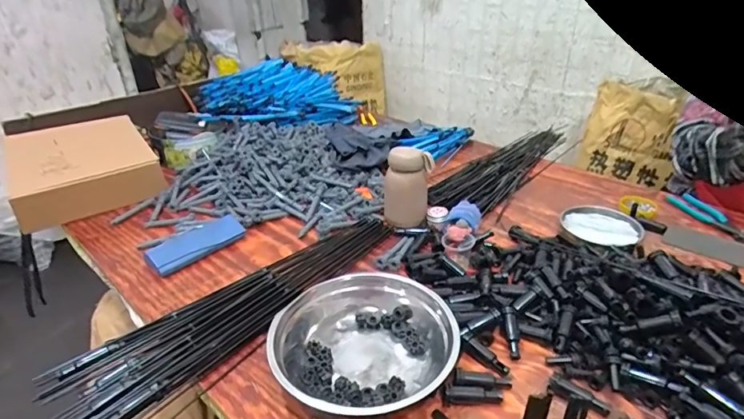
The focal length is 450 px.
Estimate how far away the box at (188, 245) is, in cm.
78.8
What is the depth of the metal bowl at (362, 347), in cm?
54.7
